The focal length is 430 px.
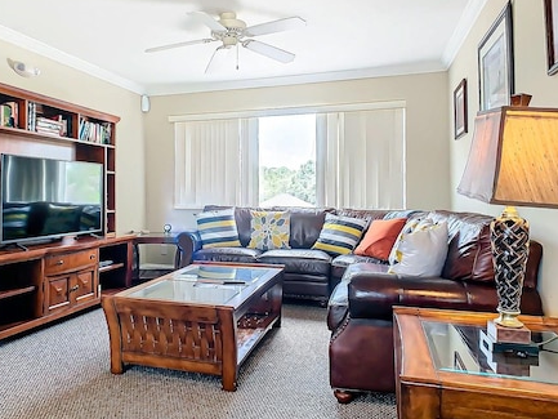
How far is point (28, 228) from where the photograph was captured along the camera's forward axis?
323 cm

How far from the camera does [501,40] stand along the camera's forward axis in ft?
8.57

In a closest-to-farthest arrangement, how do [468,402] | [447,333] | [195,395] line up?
[468,402] → [447,333] → [195,395]

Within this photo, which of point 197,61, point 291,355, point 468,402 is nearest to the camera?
point 468,402

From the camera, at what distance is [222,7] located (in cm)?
306

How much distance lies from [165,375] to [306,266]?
1930mm

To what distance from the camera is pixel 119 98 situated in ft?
16.5

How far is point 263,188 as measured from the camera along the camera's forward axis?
539 centimetres

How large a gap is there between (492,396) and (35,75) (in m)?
4.06

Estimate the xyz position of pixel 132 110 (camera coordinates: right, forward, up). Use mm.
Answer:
(-1905, 5306, 1285)

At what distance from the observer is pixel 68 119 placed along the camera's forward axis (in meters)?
3.86

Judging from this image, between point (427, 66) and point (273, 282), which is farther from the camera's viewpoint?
point (427, 66)

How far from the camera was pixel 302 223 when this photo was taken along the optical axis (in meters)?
4.87

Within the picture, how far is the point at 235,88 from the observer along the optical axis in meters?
5.32

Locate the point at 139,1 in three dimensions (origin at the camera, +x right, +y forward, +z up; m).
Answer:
(-0.99, 2.90, 1.48)

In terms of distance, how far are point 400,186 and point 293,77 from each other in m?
1.77

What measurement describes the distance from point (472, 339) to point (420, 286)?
22.4 inches

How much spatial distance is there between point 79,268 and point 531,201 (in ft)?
10.9

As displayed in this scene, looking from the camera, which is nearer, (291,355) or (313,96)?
(291,355)

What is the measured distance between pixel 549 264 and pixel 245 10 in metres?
2.52

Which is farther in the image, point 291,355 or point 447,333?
point 291,355

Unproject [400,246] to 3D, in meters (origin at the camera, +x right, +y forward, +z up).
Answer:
(0.68, 2.53, -0.21)

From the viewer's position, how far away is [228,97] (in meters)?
5.39
